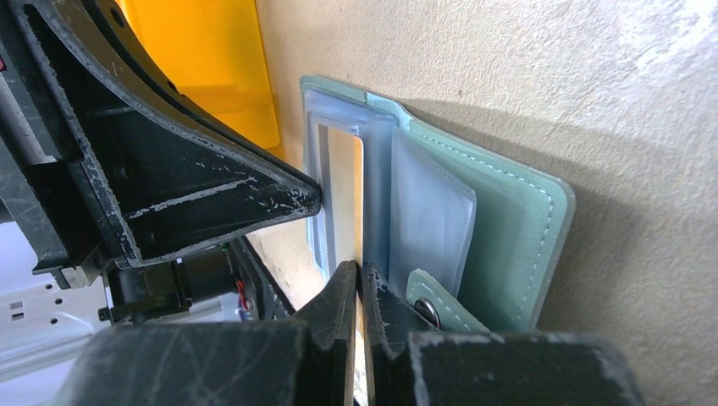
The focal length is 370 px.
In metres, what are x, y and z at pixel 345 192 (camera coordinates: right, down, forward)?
(-0.008, -0.007, 0.154)

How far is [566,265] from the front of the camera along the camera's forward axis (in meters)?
0.09

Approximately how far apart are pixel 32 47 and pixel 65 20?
0.52 inches

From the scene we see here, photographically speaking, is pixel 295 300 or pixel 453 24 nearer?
pixel 453 24

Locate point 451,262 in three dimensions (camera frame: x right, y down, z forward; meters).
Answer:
(0.026, 0.016, 0.111)

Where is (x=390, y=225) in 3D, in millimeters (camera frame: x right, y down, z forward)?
(10, 7, 142)

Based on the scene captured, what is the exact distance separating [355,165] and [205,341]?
11.2 centimetres

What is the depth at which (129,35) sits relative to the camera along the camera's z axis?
152mm

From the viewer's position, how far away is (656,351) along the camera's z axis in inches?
3.13

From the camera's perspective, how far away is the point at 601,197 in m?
0.08

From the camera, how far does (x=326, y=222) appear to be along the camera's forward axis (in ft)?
0.60

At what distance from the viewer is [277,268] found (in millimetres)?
350

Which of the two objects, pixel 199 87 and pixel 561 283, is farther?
pixel 199 87

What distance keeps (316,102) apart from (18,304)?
37.3 centimetres

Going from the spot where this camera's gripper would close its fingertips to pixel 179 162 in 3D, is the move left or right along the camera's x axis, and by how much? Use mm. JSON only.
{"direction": "left", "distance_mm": 73}

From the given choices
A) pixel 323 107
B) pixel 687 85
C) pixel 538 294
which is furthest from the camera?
pixel 323 107

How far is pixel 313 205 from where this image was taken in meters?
0.17

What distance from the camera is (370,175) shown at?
136 mm

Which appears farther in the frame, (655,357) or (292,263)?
(292,263)

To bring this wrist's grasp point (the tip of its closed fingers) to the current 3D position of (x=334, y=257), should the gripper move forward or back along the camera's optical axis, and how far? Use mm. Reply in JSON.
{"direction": "forward", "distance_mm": 35}

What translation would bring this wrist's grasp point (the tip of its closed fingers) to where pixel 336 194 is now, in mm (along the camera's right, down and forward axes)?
(-11, -32, 16)

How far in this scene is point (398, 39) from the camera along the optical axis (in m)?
0.13

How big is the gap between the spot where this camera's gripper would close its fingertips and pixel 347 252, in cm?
2.0

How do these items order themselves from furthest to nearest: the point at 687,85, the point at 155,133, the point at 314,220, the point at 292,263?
the point at 292,263, the point at 314,220, the point at 155,133, the point at 687,85

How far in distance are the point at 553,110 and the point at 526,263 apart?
0.04m

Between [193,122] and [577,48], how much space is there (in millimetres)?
133

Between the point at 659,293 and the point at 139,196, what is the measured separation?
0.17 m
